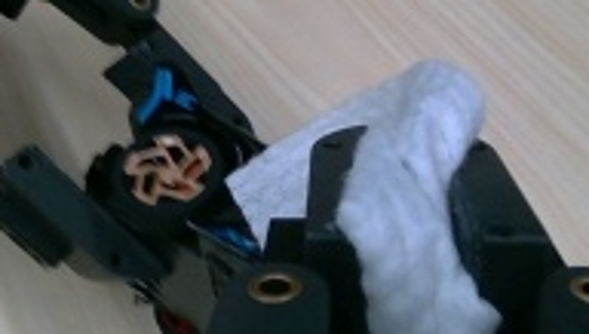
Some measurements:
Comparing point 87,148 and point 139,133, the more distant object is point 87,148.
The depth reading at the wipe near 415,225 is 0.079 m.
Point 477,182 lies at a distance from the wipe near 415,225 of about 0.013 m.
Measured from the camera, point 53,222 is 0.136 m away.
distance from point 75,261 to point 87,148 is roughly 0.077 m
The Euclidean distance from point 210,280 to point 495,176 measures 0.073 m.
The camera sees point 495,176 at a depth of 0.087 m.
